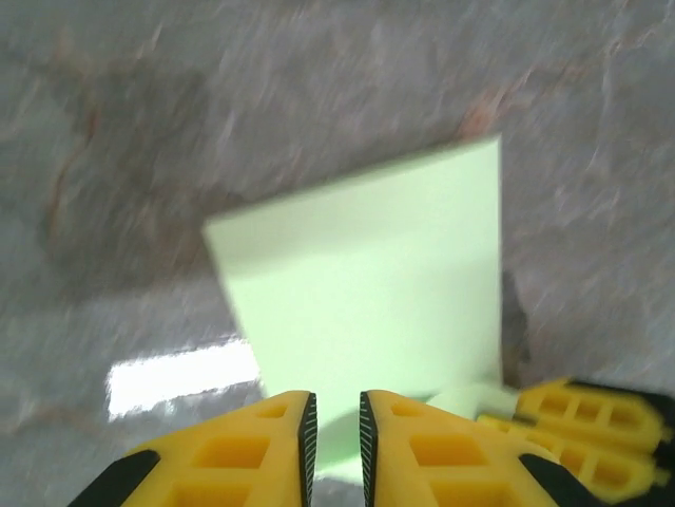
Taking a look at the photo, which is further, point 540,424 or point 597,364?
point 597,364

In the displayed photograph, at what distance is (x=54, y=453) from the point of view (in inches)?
4.54

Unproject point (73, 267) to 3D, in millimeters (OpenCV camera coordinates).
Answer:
(-65, 3, 103)

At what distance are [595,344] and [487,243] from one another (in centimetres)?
9.9

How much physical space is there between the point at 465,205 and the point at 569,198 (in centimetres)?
5.2

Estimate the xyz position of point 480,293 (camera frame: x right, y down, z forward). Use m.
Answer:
(0.058, 0.015, 0.161)

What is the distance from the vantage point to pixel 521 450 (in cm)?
6.4

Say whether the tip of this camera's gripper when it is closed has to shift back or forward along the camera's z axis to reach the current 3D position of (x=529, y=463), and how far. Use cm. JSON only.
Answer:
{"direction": "back", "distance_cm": 3.3}

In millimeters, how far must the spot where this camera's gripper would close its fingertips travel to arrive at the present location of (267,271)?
47

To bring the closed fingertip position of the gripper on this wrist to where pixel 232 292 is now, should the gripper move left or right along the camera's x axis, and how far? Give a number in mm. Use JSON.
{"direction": "left", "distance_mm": 30}

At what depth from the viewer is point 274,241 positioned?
0.400 ft

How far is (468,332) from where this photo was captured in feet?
0.54

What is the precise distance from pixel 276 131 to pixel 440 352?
0.342 ft

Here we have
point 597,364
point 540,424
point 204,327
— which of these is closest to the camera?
point 204,327

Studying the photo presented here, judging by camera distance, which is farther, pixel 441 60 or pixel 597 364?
pixel 597 364

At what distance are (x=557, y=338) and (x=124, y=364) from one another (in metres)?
0.18

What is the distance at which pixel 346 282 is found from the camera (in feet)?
0.45

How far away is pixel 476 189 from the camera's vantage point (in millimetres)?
145

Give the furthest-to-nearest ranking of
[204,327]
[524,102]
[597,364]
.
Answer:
[597,364]
[524,102]
[204,327]

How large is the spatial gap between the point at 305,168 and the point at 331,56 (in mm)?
31

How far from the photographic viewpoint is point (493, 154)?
143mm

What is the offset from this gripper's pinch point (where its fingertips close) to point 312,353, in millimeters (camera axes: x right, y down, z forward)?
(-8, -2, 45)

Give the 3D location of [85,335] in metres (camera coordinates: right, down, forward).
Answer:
(-0.065, 0.021, 0.109)

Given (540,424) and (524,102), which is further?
(540,424)

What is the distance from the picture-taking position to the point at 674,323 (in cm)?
22.6

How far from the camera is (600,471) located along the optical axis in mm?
139

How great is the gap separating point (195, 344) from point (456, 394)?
109mm
